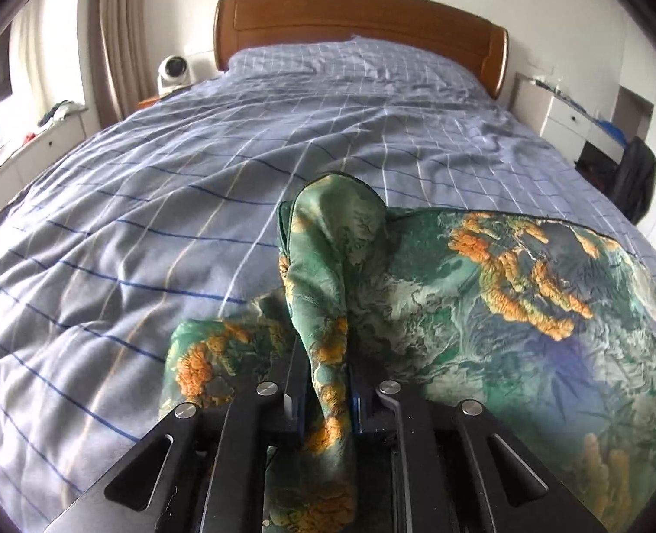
Input: How far is the spot at 475,189 from where the picture was taken? Roughly is fine.
Output: about 12 inches
Input: does the spot at 298,484 exceed 4 inches in distance from the camera
Output: no
Input: If you measured straight from the spot at 469,150 to the spot at 532,360 with a ruler, what would you get? Roughly is fine.
Output: about 18 inches
Input: Give me the direct distance from the spot at 354,166 to the spot at 164,123. Roughly is fine.
Output: about 18 inches
Input: Please give distance of the spot at 311,105 from the spot at 298,484. Roughly is fine.
Output: about 24 inches
